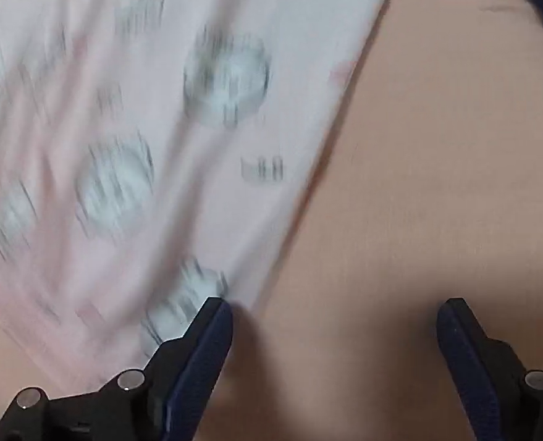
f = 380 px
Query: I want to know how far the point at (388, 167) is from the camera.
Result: approx. 11.5 centimeters
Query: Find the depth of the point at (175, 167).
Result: approx. 13.2 centimeters
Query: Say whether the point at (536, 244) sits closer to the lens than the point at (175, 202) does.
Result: yes
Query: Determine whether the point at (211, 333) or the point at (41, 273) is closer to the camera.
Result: the point at (211, 333)
